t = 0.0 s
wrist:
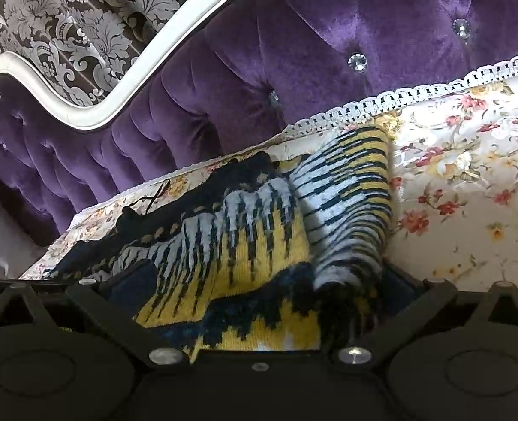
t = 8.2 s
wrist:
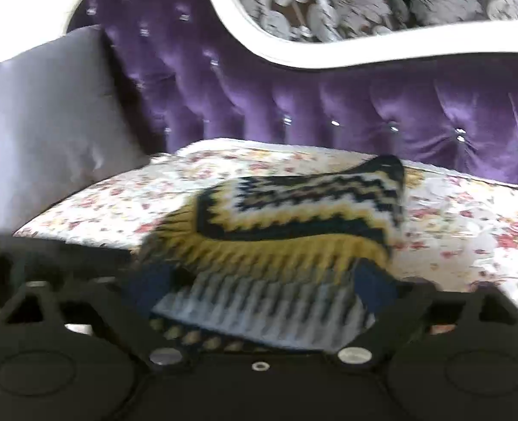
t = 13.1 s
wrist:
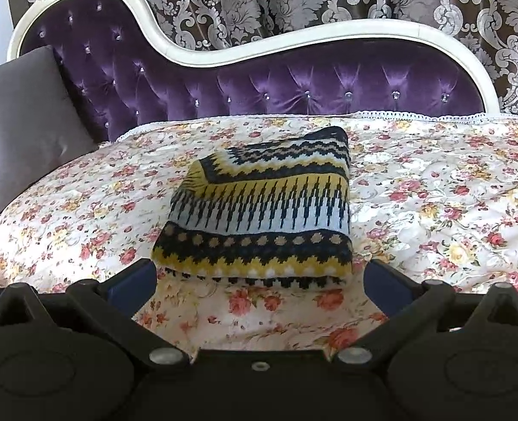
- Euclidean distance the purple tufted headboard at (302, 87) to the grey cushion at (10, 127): 65.9 centimeters.
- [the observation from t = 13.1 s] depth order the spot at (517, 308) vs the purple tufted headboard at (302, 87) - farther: The purple tufted headboard at (302, 87).
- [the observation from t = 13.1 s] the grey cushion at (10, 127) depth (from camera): 54.8 centimeters.
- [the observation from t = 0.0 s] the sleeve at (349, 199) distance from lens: 14.9 centimeters.
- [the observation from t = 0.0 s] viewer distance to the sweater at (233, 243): 17.0 centimeters.
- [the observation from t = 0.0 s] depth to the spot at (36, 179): 62.0 centimeters.
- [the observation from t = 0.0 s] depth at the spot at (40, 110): 55.4 centimeters.
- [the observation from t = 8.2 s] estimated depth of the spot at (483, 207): 28.2 centimeters.
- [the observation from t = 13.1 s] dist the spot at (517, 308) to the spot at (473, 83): 59.6 centimeters.
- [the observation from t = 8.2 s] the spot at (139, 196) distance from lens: 45.8 centimeters.
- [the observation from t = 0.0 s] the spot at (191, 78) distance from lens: 32.1 centimeters.
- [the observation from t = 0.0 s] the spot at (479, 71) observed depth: 18.7 centimeters.
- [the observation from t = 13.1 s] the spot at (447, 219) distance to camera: 29.9 centimeters.
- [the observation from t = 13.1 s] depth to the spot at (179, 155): 57.5 centimeters.
